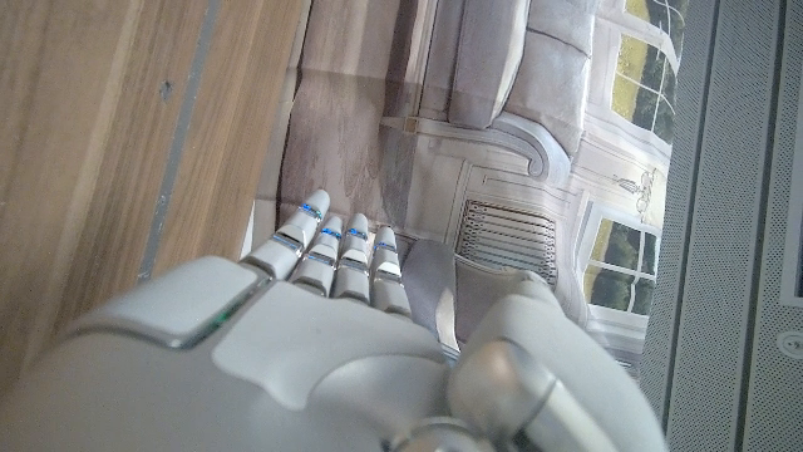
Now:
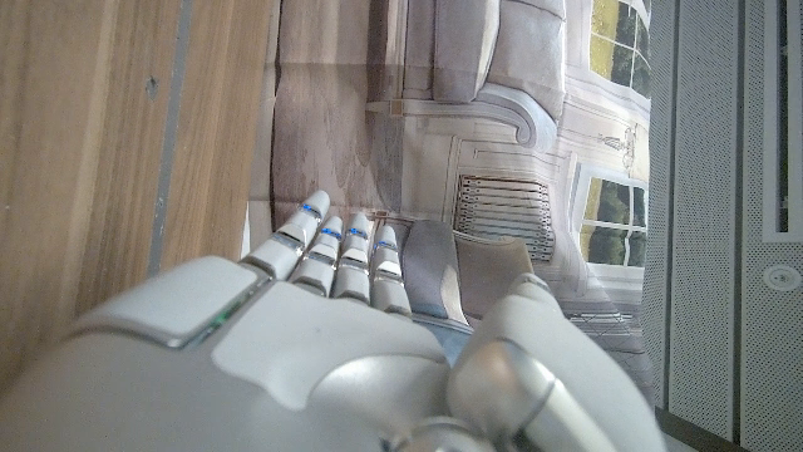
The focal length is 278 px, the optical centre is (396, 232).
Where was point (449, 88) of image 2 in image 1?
[465, 112]
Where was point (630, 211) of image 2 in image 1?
[639, 257]
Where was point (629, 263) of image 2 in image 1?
[633, 309]
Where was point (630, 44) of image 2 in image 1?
[655, 88]
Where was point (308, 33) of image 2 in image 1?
[332, 42]
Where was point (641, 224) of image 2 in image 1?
[650, 271]
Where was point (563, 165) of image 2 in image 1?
[574, 202]
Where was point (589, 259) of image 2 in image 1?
[591, 300]
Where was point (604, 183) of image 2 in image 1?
[614, 225]
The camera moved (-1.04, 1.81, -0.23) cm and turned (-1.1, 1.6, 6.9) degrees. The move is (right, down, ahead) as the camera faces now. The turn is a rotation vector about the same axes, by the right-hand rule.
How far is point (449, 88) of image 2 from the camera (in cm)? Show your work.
Match in image 1: (465, 112)
Lens distortion: small, but non-square pixels can throw off triangulation
Depth ≈ 49.0 cm
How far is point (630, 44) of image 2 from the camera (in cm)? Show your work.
Match in image 1: (655, 88)
Lens distortion: small, but non-square pixels can throw off triangulation
Depth ≈ 59.1 cm
